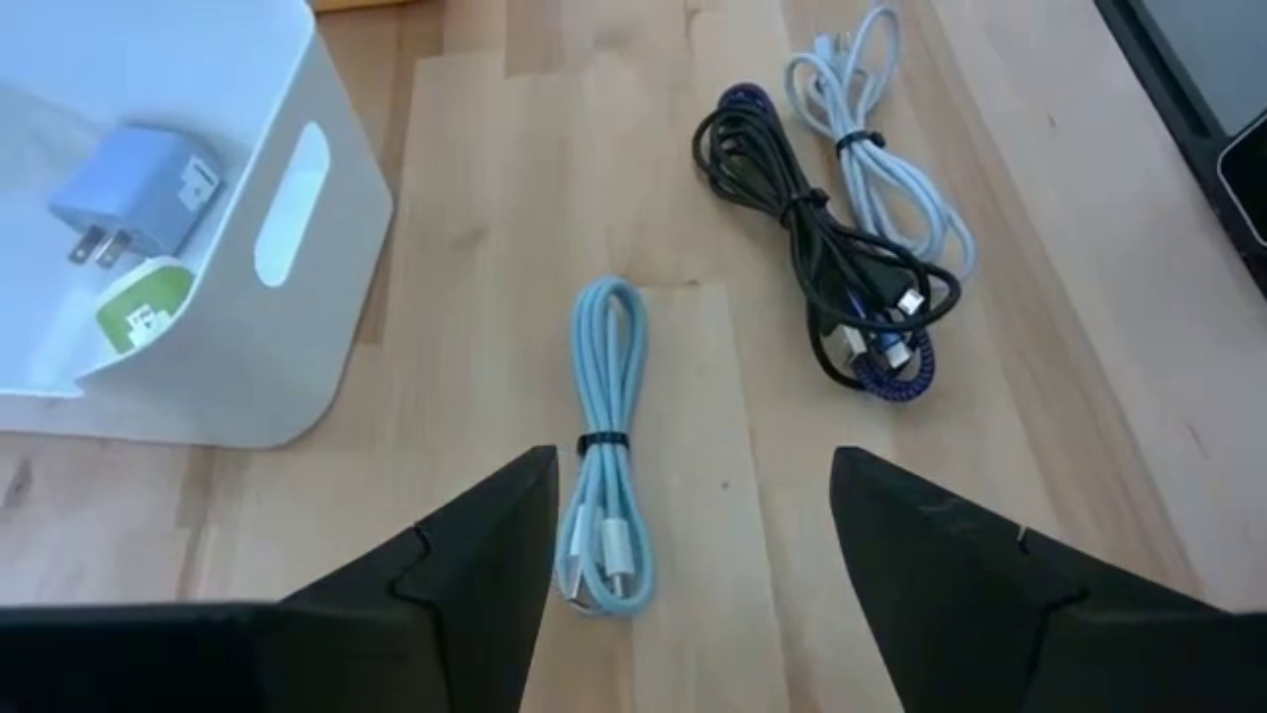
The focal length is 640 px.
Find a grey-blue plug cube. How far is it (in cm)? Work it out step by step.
Position in the image: (135, 189)
Opposite edges: (80, 262), (190, 138)
Size in the image = √((190 − 80)² + (262 − 138)²) = 166 px
True size ≈ 6.9 cm
Depth = focal length × true size / size in the image = 640 × 6.9 / 166 = 26.6 cm
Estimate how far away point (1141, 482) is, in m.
0.21
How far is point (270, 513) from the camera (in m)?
0.21
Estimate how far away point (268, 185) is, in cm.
18.5
